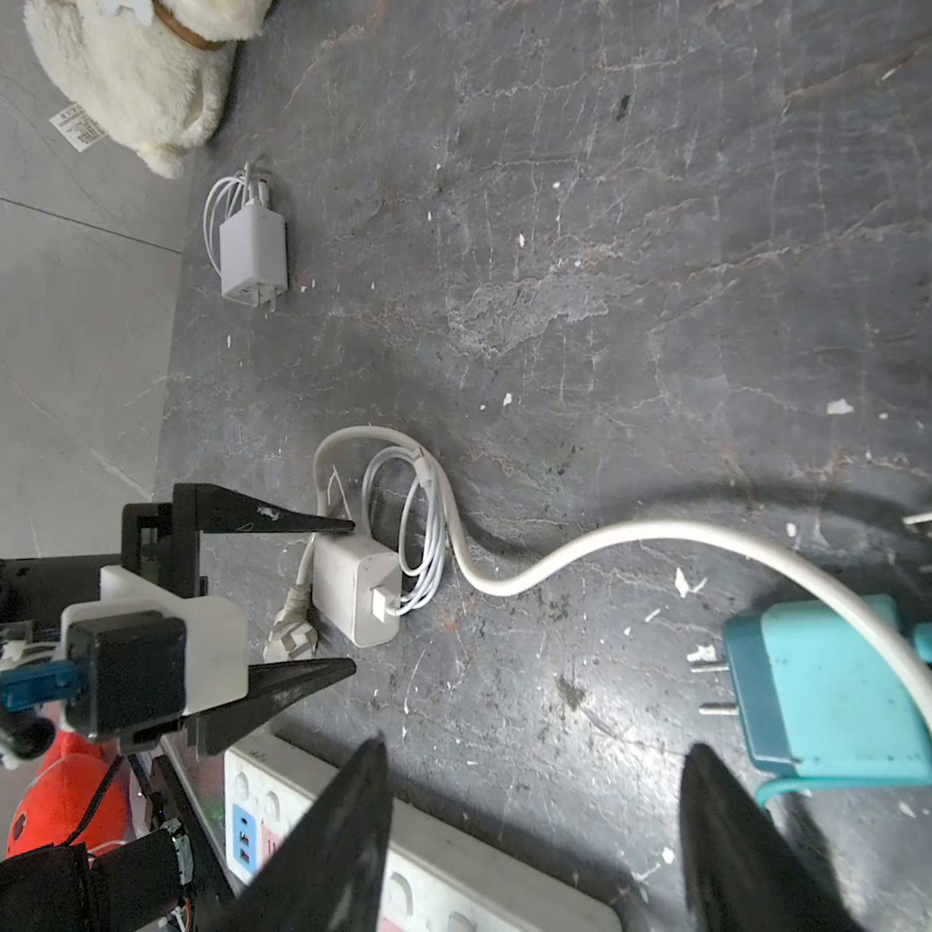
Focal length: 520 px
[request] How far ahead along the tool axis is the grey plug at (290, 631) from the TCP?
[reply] About 194 millimeters.
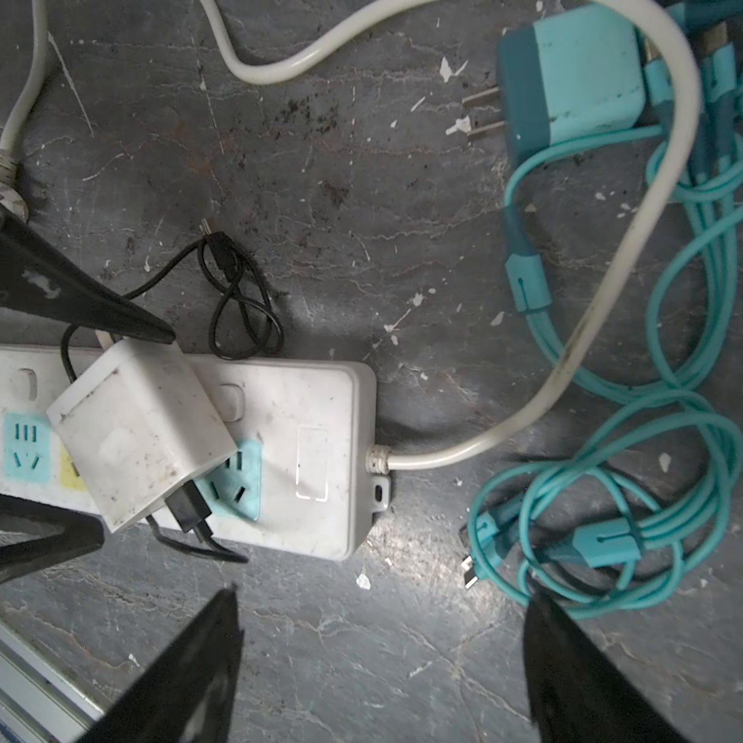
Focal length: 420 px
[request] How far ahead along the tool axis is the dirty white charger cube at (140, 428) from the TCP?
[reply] About 72 millimeters.
